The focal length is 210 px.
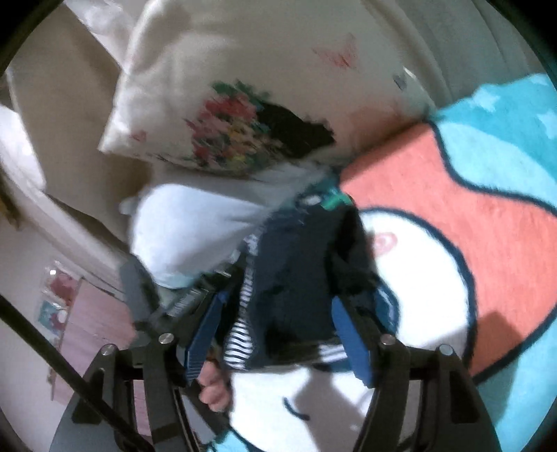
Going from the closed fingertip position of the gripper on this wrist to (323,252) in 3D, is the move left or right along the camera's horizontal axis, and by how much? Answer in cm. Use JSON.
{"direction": "right", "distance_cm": 3.0}

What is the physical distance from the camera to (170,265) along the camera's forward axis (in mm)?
346

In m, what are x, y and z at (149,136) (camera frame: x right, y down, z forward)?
(-0.149, -0.121, 0.198)

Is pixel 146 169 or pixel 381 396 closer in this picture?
pixel 381 396

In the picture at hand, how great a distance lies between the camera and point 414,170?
0.16 metres

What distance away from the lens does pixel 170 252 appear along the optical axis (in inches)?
12.77

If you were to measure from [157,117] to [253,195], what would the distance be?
16.6 cm

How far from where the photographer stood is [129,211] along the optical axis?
1.186 ft

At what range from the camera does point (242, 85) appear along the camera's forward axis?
0.479ft

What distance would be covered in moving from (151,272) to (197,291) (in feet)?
0.92

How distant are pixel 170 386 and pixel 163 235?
0.31 meters

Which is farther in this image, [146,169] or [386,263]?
[146,169]

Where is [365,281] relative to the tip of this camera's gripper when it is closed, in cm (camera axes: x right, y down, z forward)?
(6.1, -0.7, 0.8)

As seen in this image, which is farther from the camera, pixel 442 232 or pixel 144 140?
pixel 144 140

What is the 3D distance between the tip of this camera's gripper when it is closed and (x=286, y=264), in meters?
0.03

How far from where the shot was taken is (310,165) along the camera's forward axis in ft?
0.88

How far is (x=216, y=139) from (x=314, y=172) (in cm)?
13.8

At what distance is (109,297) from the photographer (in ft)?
4.51

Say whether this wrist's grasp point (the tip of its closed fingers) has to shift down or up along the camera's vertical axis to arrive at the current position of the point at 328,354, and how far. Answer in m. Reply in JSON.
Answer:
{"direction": "down", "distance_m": 0.052}

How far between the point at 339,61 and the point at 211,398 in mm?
335

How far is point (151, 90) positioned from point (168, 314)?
21.5cm

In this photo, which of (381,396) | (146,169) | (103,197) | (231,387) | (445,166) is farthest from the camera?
(146,169)

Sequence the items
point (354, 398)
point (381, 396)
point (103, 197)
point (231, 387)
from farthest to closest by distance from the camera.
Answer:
point (103, 197) > point (231, 387) > point (354, 398) > point (381, 396)

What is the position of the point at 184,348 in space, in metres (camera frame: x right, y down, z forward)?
(-0.034, 0.041, 0.068)

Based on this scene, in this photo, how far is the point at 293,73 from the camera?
138 mm

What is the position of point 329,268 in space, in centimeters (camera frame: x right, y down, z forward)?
(3.5, 1.9, 13.5)

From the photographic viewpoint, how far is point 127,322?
1.41 metres
